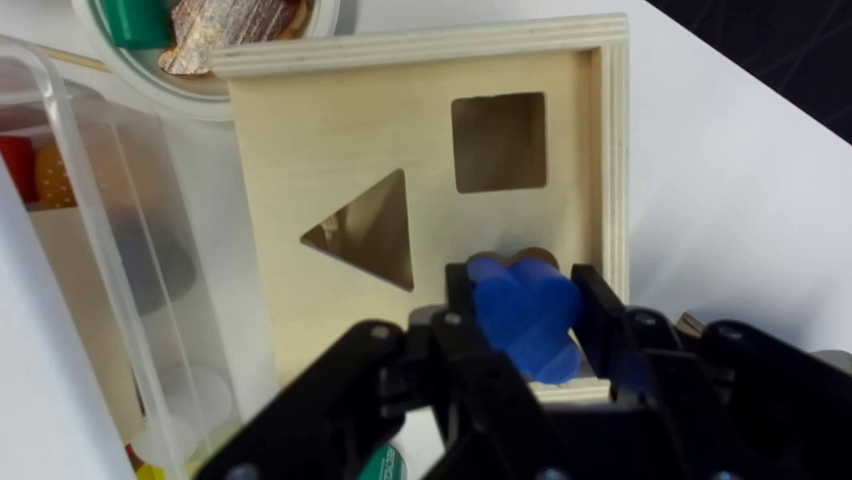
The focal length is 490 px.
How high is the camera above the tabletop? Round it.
0.31 m
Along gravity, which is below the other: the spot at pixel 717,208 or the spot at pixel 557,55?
the spot at pixel 717,208
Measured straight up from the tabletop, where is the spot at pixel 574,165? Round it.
0.13 m
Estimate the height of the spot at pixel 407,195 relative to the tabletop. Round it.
0.13 m
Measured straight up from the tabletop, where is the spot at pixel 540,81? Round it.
0.13 m
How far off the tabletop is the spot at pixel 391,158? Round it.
0.13 m
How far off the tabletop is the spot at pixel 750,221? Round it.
0.00 m
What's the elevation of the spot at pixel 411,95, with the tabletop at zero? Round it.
0.13 m
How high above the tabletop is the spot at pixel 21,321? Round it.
0.13 m
